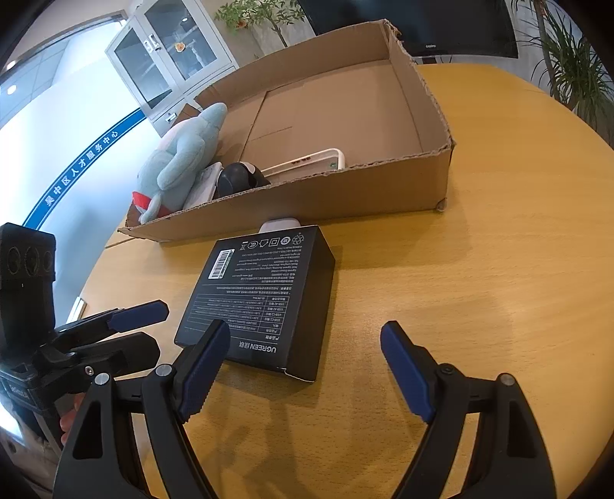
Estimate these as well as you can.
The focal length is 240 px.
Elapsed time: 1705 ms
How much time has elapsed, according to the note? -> 1705 ms
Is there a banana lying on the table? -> No, there isn't.
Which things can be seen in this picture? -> There are gripper jaws, a black printed box, an open cardboard box, a light-blue plush toy, a wooden table, a cabinet, plants and a dark screen.
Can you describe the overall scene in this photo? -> A robotic gripper with dark jaws reaches over a yellowish wooden table towards a black box with printed text. Behind it is an open cardboard box holding a light-blue plush toy and a few other items. A cabinet, green plants and a dark screen are in the background, and a second gripper is at the left.
what's the real distance the light-blue plush toy at column 180, row 157 to the point at column 402, row 65 -> 29.1 centimetres.
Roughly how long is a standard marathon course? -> A standard marathon is about 42.2 kilometres long.
Judging from the image, how far is the cardboard box wall at column 307, row 195 from the black retail box at column 265, row 291? -> 7.9 centimetres.
Okay, how far behind the black retail box at column 265, row 291 does the cardboard box wall at column 307, row 195 sit? -> 3.1 centimetres.
